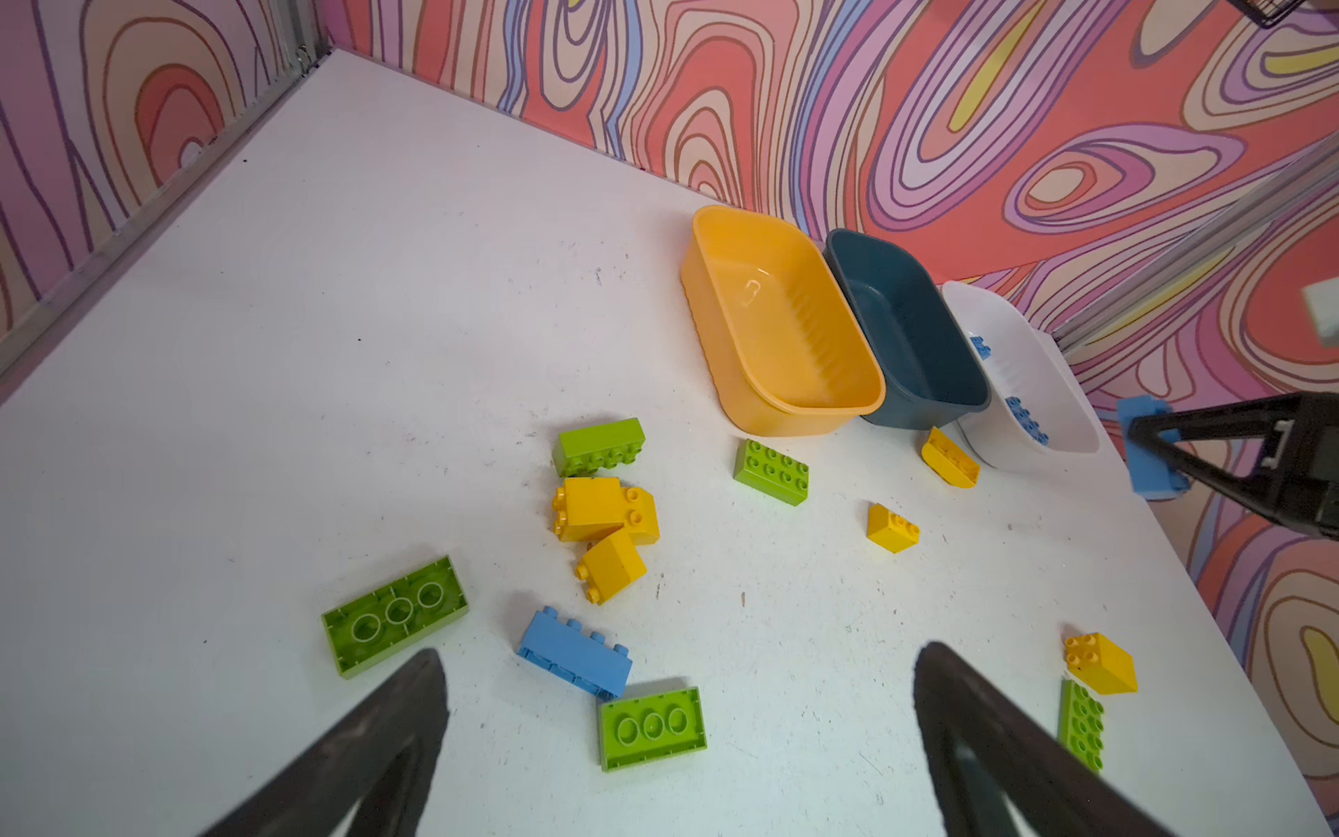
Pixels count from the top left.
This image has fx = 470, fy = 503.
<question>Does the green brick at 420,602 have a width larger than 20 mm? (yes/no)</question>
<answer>Yes.</answer>
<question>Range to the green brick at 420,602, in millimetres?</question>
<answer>261 mm, roughly.</answer>
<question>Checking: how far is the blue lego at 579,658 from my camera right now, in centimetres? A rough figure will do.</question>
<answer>Its depth is about 27 cm.</answer>
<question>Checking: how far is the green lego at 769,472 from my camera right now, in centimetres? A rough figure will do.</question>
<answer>The depth is 40 cm.</answer>
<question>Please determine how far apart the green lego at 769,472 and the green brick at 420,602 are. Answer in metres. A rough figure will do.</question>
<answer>Approximately 0.27 m.</answer>
